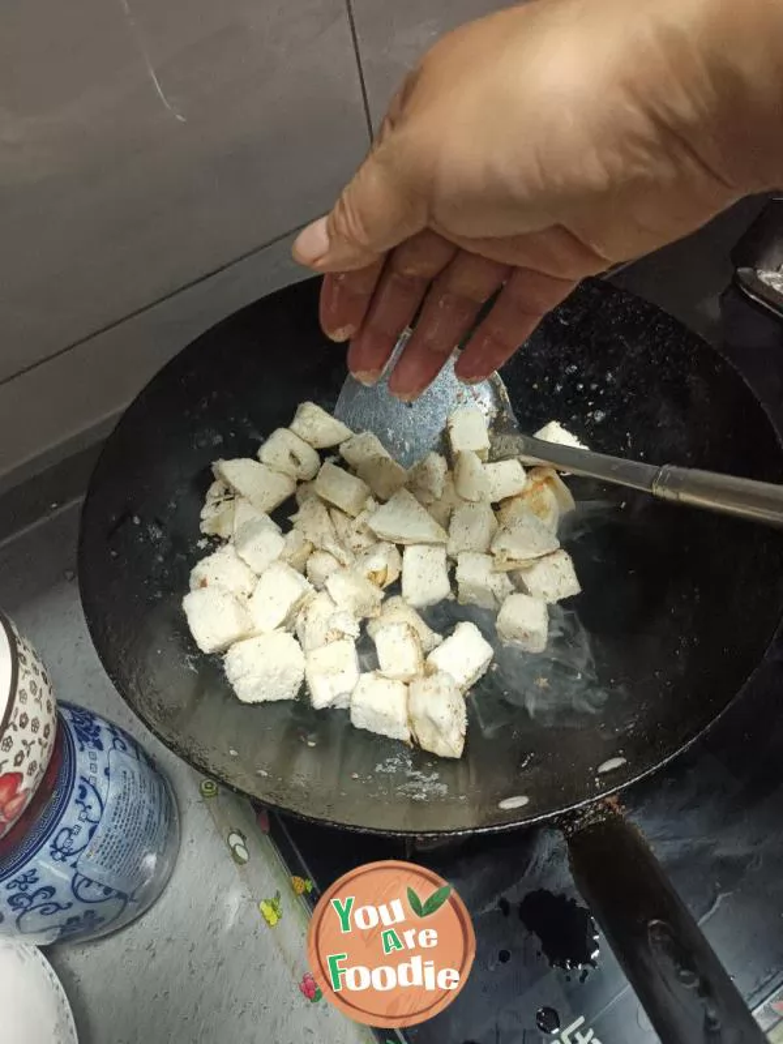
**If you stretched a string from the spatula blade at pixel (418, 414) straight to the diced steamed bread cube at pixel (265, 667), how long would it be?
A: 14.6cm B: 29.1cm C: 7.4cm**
A

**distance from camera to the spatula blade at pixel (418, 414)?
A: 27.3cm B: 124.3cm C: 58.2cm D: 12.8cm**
C

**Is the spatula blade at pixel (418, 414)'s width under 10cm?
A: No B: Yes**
B

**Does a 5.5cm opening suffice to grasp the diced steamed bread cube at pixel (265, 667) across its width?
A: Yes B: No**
A

